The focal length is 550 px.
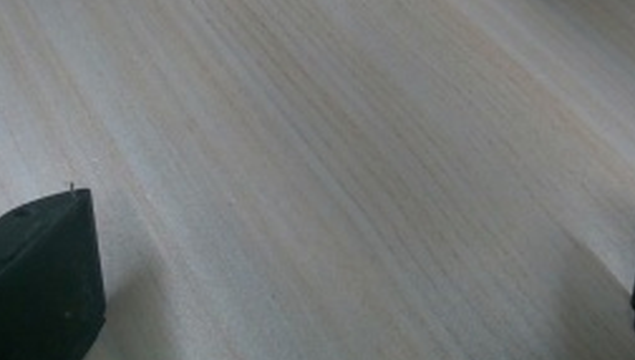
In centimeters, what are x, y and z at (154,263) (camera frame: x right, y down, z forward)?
(-3.0, 1.5, 10.0)

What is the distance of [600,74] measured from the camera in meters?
0.118

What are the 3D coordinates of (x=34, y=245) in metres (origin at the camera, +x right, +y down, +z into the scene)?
(-0.035, 0.008, 0.068)

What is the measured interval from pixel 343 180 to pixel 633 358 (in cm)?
5.9

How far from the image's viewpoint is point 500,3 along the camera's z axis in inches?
5.01

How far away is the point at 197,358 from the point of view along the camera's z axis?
9.3cm

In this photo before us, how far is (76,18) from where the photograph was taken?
0.412 ft

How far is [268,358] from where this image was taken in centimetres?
9.3

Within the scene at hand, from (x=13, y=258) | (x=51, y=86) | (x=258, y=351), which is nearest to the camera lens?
(x=13, y=258)

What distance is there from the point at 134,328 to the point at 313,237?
35 millimetres

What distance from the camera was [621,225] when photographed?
0.338 ft

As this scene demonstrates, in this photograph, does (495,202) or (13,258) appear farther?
(495,202)

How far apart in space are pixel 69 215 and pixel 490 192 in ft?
0.244

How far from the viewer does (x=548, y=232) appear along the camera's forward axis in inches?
4.03

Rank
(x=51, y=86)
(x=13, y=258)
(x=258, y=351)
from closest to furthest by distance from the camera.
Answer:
1. (x=13, y=258)
2. (x=258, y=351)
3. (x=51, y=86)

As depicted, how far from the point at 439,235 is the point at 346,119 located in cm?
3.0

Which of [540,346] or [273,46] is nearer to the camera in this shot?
[540,346]

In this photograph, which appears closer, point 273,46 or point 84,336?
point 84,336

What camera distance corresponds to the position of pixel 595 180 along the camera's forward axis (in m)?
0.107

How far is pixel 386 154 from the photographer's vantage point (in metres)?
0.110

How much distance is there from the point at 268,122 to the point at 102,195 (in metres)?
0.036

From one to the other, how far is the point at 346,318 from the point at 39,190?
0.210ft

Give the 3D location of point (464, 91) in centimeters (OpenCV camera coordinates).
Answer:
(3.1, -1.9, 11.6)
